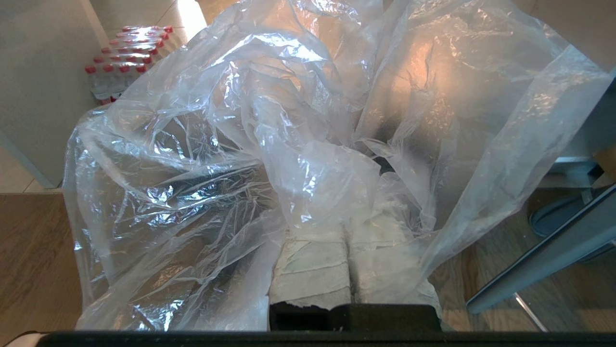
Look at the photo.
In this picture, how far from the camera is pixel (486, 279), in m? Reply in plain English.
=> Measured from the camera, pixel (486, 279) is 0.762 m away.
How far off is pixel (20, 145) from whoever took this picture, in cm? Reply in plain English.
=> Pixel (20, 145) appears at a camera distance of 85.0 cm.
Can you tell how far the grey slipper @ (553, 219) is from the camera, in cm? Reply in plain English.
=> The z-distance from the camera to the grey slipper @ (553, 219) is 84.0 cm.
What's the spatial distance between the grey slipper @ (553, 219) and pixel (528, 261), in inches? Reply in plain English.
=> The straight-line distance between the grey slipper @ (553, 219) and pixel (528, 261) is 18.9 in.
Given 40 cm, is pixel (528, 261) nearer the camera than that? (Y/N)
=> N
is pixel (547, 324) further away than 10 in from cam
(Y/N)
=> Y
